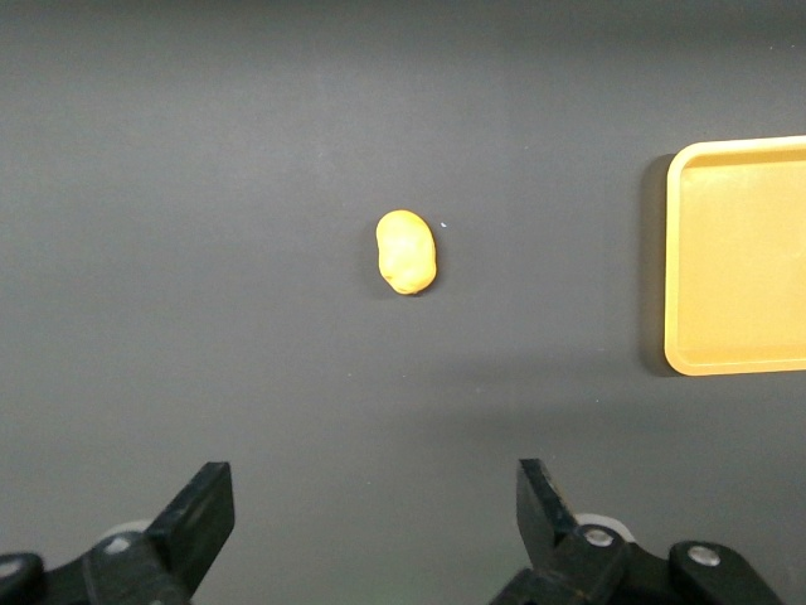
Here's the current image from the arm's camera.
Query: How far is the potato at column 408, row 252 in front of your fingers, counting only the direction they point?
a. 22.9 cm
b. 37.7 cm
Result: b.
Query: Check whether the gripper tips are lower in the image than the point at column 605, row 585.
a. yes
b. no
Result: b.
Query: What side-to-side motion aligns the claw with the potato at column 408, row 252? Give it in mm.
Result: right 12 mm
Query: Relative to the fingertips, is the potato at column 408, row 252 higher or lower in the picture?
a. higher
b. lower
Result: a.
